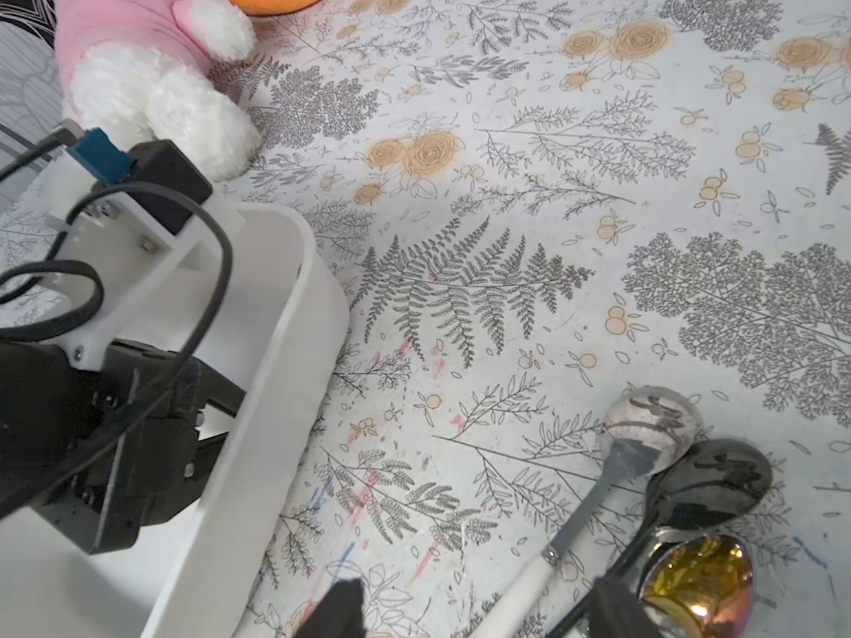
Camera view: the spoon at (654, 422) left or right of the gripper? right
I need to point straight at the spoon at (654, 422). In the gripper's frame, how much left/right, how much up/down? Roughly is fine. 8 cm to the right, then 4 cm down
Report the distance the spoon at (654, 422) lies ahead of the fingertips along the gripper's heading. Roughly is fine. about 12 cm
